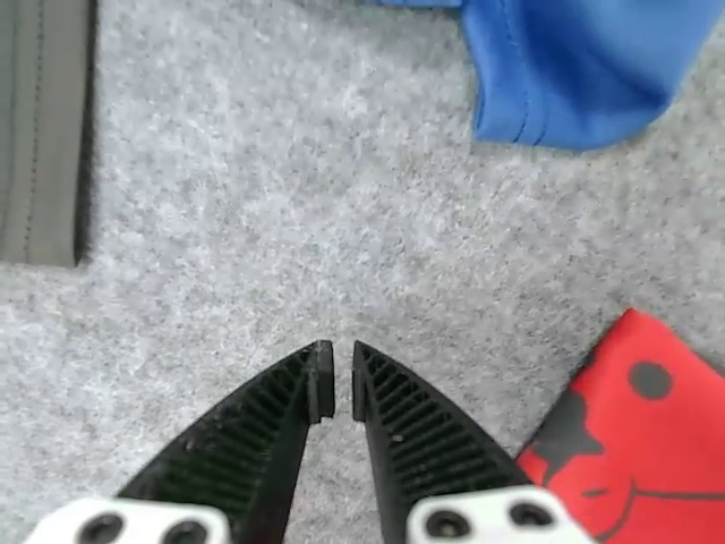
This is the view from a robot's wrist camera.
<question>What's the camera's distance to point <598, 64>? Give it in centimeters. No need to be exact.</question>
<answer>12 centimetres.</answer>
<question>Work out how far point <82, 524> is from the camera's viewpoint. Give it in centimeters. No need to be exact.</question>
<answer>7 centimetres.</answer>
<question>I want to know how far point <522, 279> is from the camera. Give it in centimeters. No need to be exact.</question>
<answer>14 centimetres.</answer>
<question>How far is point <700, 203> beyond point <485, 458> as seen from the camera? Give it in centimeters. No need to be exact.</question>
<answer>5 centimetres.</answer>
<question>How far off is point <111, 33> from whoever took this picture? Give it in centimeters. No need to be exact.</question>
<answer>13 centimetres.</answer>
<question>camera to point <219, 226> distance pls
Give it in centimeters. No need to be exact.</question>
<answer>14 centimetres.</answer>
